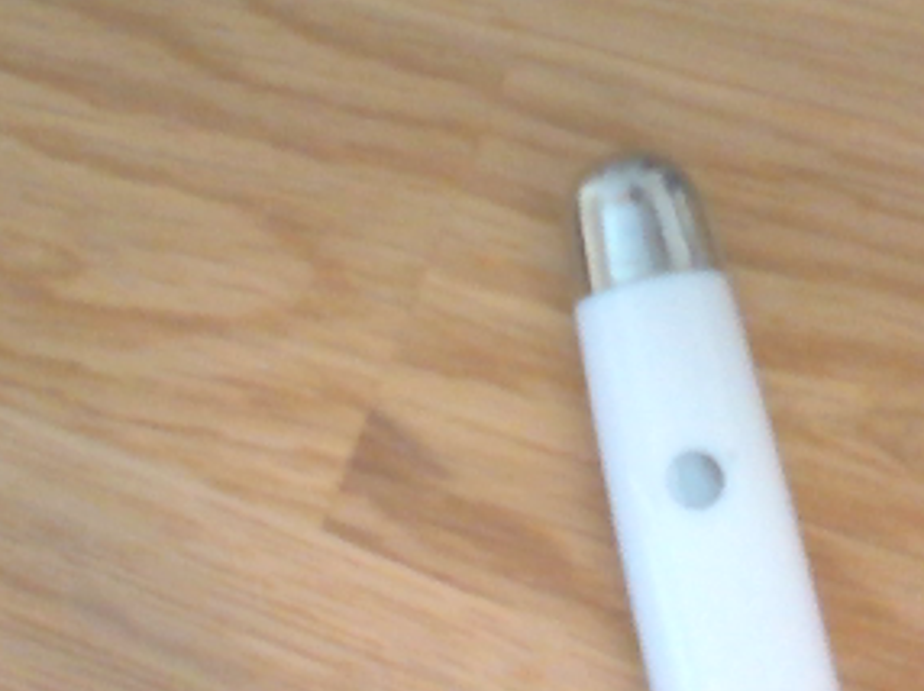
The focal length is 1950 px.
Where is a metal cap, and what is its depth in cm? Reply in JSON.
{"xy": [641, 211], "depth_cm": 18.9}
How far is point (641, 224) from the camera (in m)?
0.189
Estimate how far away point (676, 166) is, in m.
0.194
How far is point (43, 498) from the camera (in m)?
0.197
